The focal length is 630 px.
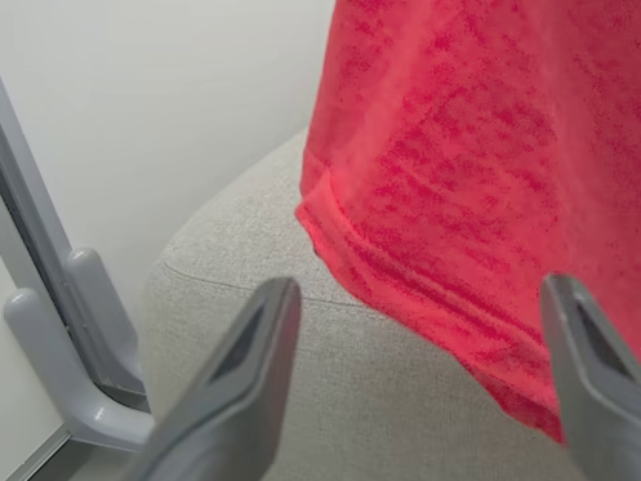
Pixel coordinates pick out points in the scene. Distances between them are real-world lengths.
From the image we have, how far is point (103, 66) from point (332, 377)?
0.503 m

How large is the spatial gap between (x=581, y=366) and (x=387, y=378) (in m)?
0.290

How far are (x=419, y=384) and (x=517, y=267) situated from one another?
184mm

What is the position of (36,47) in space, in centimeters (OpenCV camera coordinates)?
(-27.0, -18.8, 66.5)

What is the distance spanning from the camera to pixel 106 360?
768mm

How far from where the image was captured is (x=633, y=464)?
0.212 ft

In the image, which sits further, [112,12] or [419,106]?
[112,12]

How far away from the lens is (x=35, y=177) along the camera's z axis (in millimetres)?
680

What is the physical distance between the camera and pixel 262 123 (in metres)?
0.984

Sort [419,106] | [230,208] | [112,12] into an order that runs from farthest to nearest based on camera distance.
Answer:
[112,12], [230,208], [419,106]

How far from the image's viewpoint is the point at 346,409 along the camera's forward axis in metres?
0.382

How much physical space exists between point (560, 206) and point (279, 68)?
0.883m

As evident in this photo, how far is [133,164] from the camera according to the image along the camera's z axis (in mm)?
786

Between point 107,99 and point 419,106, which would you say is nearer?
point 419,106

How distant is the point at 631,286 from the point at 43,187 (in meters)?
0.629

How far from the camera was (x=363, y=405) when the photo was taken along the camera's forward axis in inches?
14.70

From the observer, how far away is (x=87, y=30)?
2.325 feet

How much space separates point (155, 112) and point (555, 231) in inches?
27.43

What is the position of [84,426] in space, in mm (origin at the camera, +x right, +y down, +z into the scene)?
(-251, 202, 734)

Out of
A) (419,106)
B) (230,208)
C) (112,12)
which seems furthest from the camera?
(112,12)

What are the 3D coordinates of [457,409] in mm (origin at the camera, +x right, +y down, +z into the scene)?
(75, 93, 337)

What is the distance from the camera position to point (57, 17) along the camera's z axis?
680 mm
